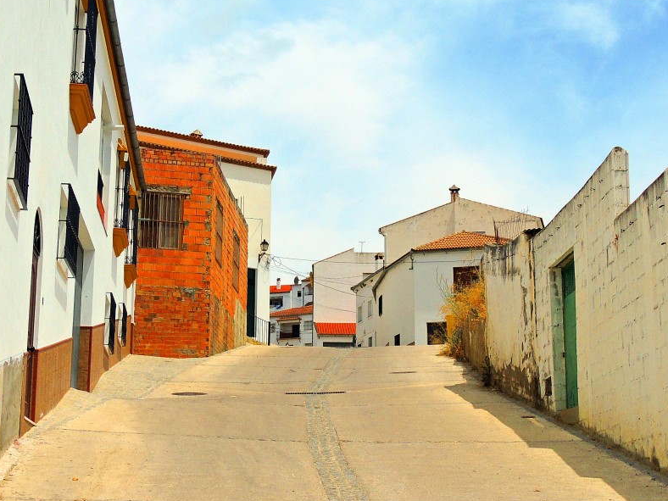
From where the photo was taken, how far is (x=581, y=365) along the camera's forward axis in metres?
12.8

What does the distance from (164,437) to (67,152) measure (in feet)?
12.3

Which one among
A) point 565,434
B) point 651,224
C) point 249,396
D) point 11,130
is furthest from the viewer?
point 249,396

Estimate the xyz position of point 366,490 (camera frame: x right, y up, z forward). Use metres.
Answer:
(0.31, -2.27, 8.93)

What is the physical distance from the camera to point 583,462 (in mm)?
10596

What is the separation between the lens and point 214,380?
1800cm

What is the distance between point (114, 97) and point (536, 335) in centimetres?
814

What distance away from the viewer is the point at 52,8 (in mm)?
10270

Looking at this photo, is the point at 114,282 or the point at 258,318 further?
the point at 258,318

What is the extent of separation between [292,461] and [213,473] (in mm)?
1107

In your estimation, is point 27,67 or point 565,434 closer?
point 27,67

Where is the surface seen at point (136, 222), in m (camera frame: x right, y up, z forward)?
(-4.28, 0.61, 20.23)

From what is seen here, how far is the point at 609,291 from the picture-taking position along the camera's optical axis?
11.7 m

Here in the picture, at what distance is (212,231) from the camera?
22251mm

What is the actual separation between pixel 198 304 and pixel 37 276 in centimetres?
1136

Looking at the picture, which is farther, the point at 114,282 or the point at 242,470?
the point at 114,282

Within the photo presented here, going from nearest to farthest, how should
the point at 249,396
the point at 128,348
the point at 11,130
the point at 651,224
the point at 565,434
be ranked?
the point at 11,130 → the point at 651,224 → the point at 565,434 → the point at 249,396 → the point at 128,348

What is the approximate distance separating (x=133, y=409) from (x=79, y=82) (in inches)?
176

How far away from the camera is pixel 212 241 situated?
2224cm

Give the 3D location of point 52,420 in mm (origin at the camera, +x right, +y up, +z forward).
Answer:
(-3362, -2027, 11259)

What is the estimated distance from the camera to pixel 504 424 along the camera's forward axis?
1321 centimetres

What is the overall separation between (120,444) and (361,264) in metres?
50.6

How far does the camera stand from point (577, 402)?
42.9ft
